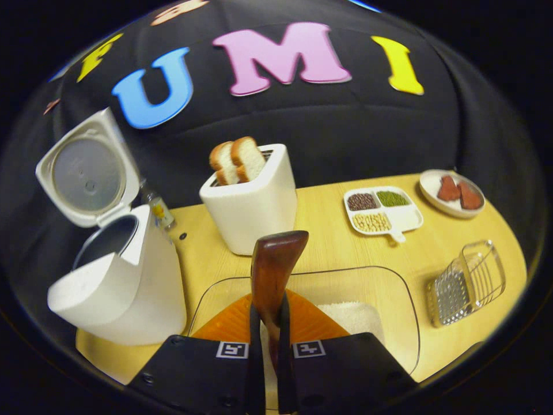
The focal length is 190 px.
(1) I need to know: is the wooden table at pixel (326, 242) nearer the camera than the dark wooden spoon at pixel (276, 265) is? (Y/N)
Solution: N
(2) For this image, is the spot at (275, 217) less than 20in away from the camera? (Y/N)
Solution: Y
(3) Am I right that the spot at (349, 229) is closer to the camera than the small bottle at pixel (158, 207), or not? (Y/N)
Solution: Y
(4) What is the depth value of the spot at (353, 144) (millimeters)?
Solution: 521mm
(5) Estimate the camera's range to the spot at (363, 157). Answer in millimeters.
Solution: 546mm
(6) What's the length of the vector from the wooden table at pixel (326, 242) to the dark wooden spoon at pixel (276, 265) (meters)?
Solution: 0.264m
